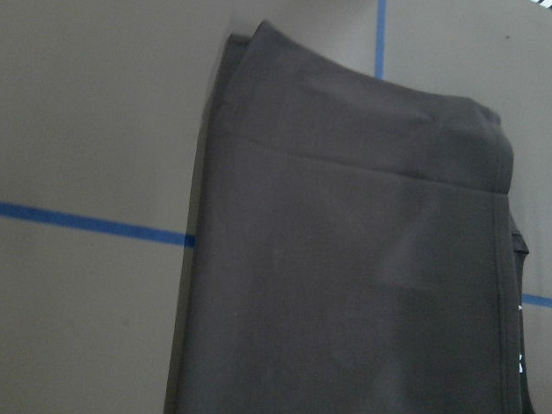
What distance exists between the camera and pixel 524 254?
1.443 ft

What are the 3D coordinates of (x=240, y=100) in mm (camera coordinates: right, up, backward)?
(-31, 92, -354)

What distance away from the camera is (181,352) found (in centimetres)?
29.8

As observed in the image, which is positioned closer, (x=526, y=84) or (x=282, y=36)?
(x=282, y=36)

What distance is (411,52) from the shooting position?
1.444 ft

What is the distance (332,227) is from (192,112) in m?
0.155

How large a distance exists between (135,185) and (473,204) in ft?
1.096

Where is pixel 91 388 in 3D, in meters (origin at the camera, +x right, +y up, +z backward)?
(-0.124, -0.122, -0.274)

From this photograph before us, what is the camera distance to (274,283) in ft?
1.097

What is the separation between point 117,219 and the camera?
30.1 centimetres

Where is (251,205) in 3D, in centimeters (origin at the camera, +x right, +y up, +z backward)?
(-2.0, 0.1, -33.9)

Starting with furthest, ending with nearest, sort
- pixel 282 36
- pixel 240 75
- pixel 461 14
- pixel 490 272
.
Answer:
pixel 461 14 → pixel 490 272 → pixel 282 36 → pixel 240 75

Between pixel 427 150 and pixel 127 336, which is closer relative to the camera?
pixel 127 336

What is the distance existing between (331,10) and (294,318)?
0.303 meters

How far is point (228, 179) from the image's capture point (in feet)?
1.100

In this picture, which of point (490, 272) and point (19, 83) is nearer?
point (19, 83)

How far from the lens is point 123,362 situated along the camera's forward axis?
0.932ft

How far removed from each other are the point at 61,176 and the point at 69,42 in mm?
106

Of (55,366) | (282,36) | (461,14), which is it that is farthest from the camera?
(461,14)

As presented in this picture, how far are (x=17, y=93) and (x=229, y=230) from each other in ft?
0.601

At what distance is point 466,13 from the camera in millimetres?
484

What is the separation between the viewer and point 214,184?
33.0 cm

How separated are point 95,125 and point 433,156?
1.048 ft
